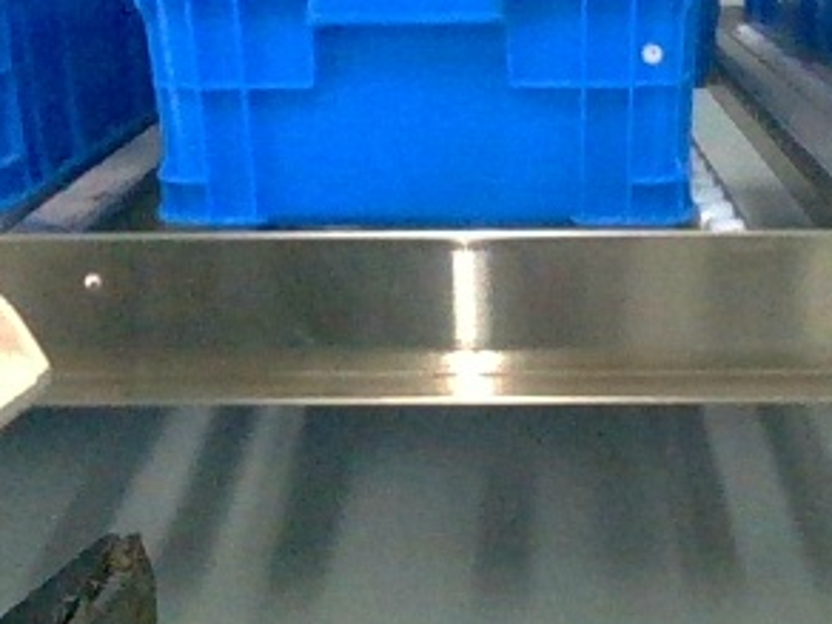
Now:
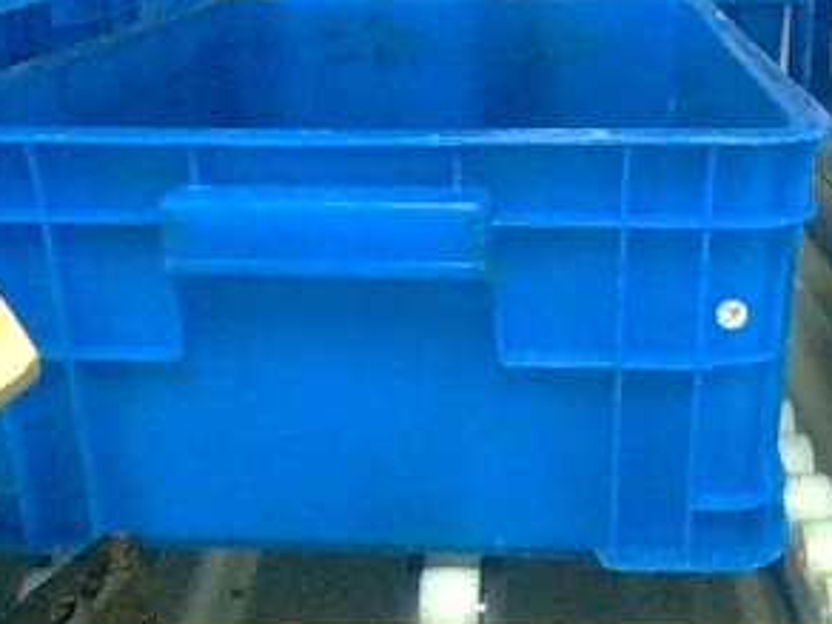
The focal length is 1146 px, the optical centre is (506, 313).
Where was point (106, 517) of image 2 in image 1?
[261, 202]
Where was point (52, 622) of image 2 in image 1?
on the gripper
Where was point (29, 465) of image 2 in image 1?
[212, 164]
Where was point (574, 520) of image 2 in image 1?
[557, 196]
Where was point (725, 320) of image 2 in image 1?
[648, 57]
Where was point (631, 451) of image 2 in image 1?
[592, 147]
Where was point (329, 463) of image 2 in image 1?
[402, 158]
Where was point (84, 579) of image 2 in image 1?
on the gripper
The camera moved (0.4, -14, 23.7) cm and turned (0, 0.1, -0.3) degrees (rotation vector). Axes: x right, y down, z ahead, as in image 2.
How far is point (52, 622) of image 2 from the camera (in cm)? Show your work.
In image 1: it moves with the camera, so can't triangulate
Estimated depth ≈ 8.4 cm
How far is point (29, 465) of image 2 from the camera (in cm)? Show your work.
In image 1: (212, 164)
Lens distortion: small
With the camera's turn undone = (212, 164) rotated by (0, -0.1, 0.3) degrees = (211, 162)
Disparity in y = 162 - 465 = -303 px
Pixels from centre = 162 - 313 = -151 px
Depth = (focal length × move down - pixels from centre × move ahead) / disparity = (1146 × (-14) - (-151) × 23.7) / (-303) = (-16044 - (-3578.7)) / (-303) = -12465.3 / (-303) = 41.1 cm
